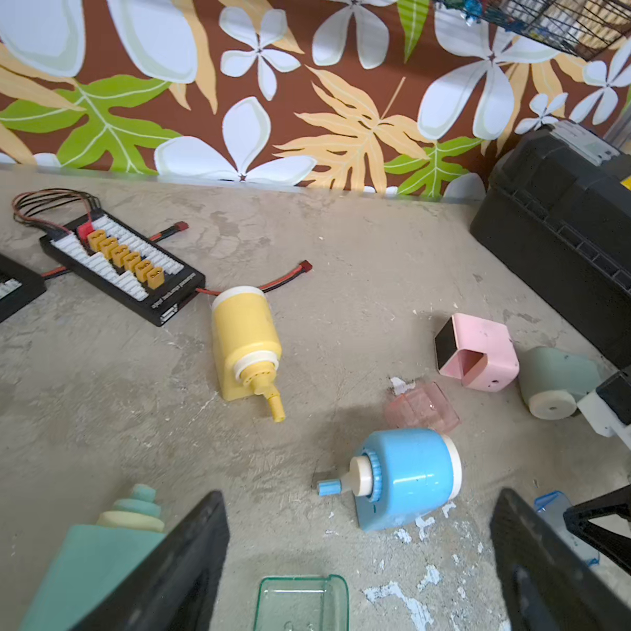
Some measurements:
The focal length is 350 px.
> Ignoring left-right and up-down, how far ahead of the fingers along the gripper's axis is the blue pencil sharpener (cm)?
10.9
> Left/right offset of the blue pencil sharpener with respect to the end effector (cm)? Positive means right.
2.6
